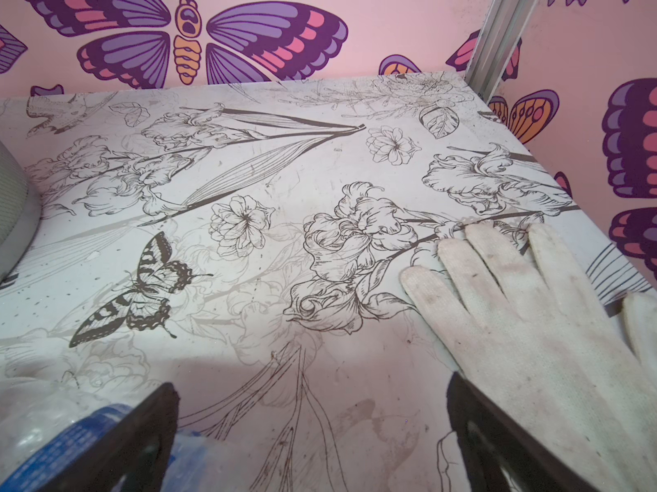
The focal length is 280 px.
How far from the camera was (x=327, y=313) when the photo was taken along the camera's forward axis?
189mm

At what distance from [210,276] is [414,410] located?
15.6cm

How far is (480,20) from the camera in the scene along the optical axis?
0.37m

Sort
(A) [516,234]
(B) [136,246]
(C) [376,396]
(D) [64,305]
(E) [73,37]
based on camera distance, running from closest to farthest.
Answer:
(C) [376,396], (D) [64,305], (B) [136,246], (A) [516,234], (E) [73,37]

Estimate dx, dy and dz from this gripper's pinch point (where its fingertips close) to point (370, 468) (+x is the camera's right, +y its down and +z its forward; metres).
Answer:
(0.026, 0.056, 0.048)

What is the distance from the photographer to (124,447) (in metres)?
0.07

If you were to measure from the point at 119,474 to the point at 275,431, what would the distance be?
0.310 feet

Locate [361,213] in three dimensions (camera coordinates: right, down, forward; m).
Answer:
(0.028, -0.026, 0.243)

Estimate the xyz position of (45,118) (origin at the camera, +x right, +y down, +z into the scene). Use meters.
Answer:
(-0.343, -0.144, 0.312)

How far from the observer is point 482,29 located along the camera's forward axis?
381mm

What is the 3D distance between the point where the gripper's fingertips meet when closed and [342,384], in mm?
75

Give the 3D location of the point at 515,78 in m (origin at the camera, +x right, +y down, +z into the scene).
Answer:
(0.247, -0.208, 0.380)

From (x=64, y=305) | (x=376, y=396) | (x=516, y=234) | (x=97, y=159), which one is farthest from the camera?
(x=97, y=159)

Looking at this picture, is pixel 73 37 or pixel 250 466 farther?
pixel 73 37

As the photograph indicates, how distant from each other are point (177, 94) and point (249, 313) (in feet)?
1.05

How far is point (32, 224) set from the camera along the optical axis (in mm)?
215

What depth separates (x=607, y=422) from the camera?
0.518 ft

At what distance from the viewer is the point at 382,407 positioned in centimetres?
15.9

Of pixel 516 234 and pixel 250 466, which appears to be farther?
pixel 516 234

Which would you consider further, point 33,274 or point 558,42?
point 558,42

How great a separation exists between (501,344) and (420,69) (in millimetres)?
373

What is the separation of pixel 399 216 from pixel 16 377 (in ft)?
0.92

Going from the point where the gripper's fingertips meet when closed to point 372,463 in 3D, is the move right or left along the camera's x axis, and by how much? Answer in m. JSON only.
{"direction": "right", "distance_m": 0.027}

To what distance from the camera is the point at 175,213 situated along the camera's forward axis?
0.23 meters

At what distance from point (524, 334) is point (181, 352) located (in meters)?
0.22

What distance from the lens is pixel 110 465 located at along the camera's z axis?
0.208 feet

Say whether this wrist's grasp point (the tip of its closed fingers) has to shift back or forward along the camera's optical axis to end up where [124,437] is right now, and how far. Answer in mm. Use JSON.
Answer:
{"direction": "back", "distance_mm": 27}
